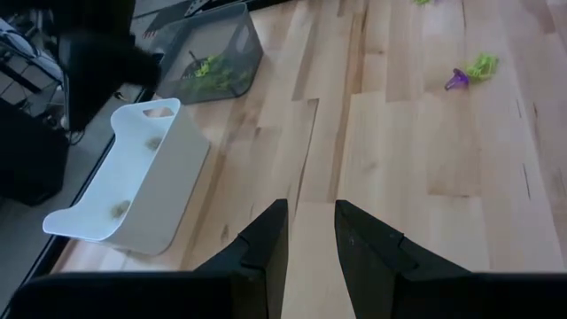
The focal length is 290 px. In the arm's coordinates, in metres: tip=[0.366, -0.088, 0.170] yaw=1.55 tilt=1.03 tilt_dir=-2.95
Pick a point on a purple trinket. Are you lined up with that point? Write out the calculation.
Purple trinket: at (456, 81)
Going straight down, the gripper lands at: (366, 303)
Gap right in the image ≈ 0.139 m
Gap up in the image ≈ 0.219 m
Image right, in the arm's axes = (cos(yaw), sin(yaw)) = (cos(1.55), sin(1.55)) = (0.021, 1.000)
Image up, in the arm's axes = (-sin(yaw), cos(yaw)) = (-1.000, 0.021)
Move = gap right × image right + gap up × image up = 0.139 × (0.021, 1.000) + 0.219 × (-1.000, 0.021) = (-0.216, 0.144) m
Target = tip + move = (0.366, -0.088) + (-0.216, 0.144) = (0.150, 0.056) m
Distance to move = √((-0.216)² + 0.144²) = 0.260 m
Lined up (within 0.02 m)? 0.260 ≥ 0.02, so no
